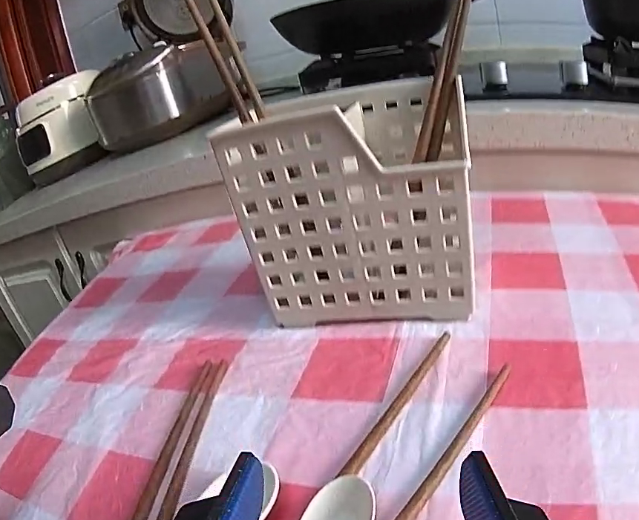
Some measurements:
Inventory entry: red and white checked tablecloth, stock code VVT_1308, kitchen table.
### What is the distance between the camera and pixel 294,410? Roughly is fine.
Estimated at 26 cm.

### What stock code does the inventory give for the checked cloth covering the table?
The stock code for the checked tablecloth is VVT_1308.

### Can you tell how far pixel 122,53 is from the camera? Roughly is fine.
Estimated at 117 cm.

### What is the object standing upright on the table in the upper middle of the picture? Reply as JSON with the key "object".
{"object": "beige plastic utensil basket with square holes"}

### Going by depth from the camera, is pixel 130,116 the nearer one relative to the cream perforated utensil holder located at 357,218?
no

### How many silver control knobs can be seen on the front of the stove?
There are two silver knobs visible on the stove.

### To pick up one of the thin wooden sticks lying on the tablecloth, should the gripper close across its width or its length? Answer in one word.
Width

